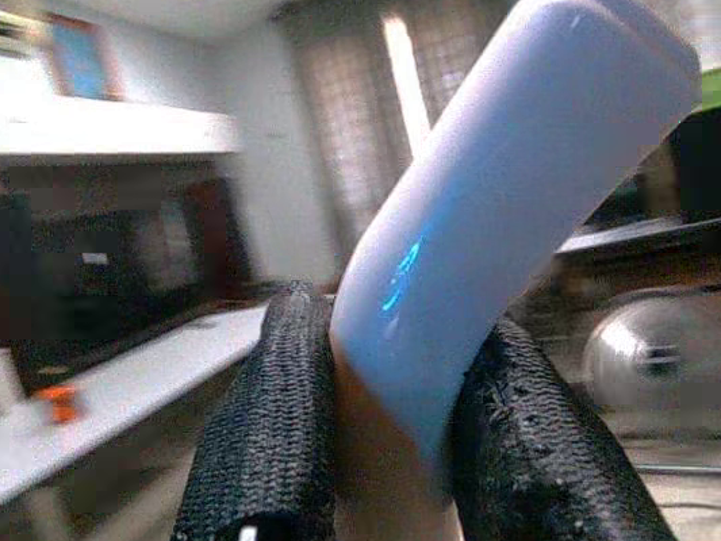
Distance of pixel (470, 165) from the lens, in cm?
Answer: Approx. 6.9 centimetres.
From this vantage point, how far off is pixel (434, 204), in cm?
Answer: Approx. 7.0 centimetres.
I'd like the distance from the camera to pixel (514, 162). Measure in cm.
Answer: Approx. 6.8 centimetres.
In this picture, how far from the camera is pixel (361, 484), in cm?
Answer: Approx. 7.8 centimetres.
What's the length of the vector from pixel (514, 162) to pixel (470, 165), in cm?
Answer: Approx. 0.5 centimetres.
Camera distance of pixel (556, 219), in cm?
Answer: Approx. 7.1 centimetres.
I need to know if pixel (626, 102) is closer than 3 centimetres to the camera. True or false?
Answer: False.
